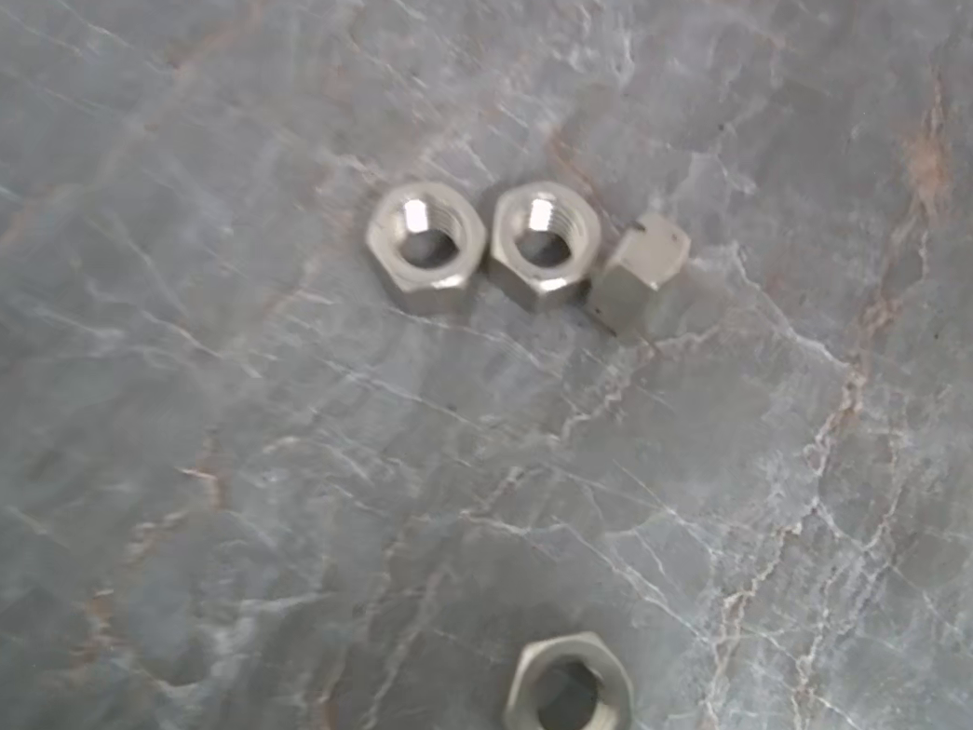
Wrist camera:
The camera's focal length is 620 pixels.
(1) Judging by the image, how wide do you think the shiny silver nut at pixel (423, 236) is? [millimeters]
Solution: 24 mm, roughly.
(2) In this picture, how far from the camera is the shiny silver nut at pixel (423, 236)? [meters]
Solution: It's 0.14 m away.
